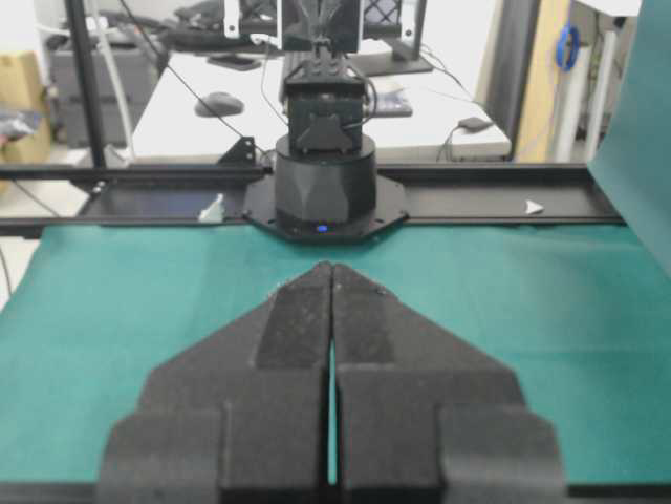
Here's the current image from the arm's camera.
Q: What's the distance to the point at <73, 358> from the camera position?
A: about 59.2 cm
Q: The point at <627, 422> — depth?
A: about 53.7 cm
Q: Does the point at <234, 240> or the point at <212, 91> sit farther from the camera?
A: the point at <212, 91>
